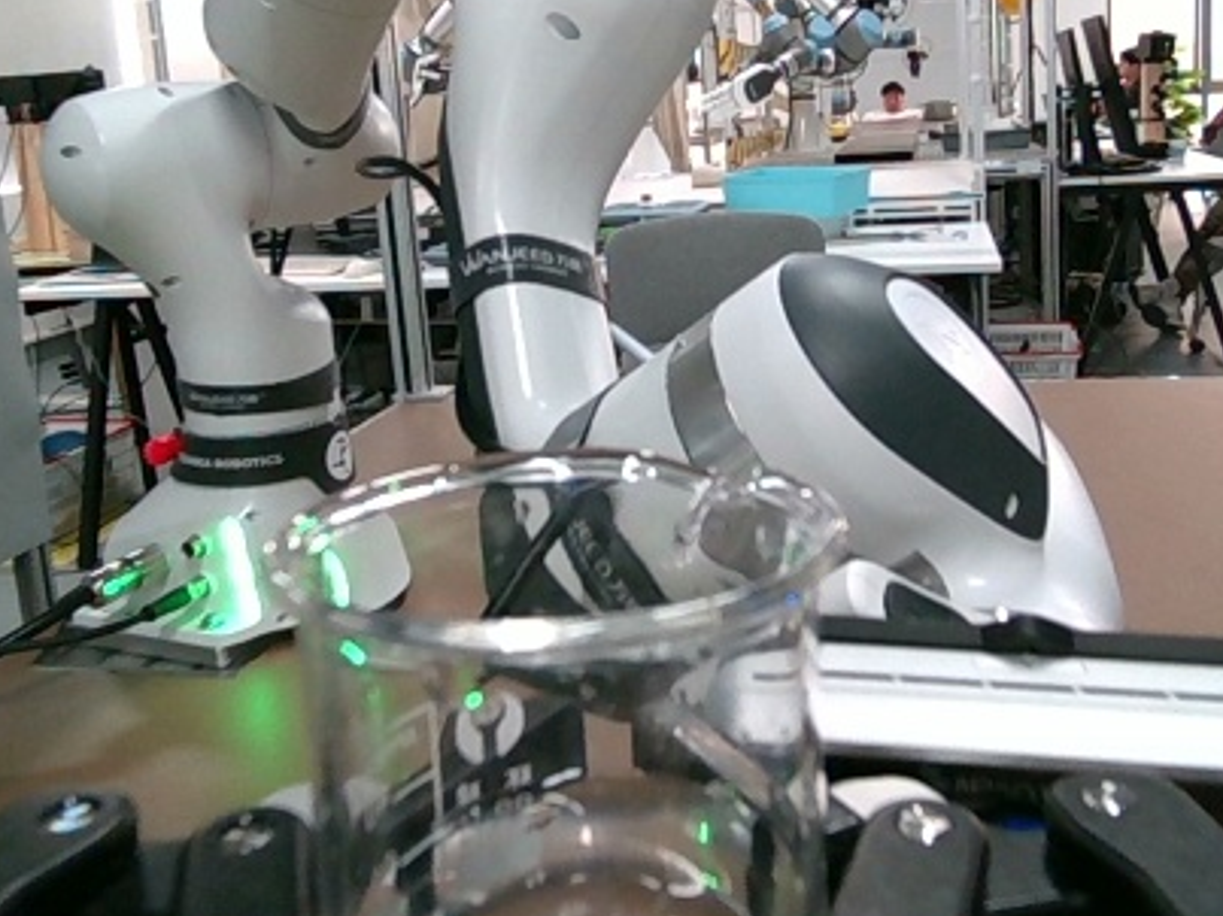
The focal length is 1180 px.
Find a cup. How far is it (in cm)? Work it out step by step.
Position in the image: (572, 784)
Edge pixels: (314, 730), (811, 730)
Span in the image = 811 − 314 = 497 px
True span ≈ 4.3 cm
Distance from the camera = focal length × true span ÷ span in the image = 1180 × 4.3 ÷ 497 = 10.2 cm
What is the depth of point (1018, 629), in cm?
25.7
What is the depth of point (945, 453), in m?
0.354
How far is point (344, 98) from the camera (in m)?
0.756
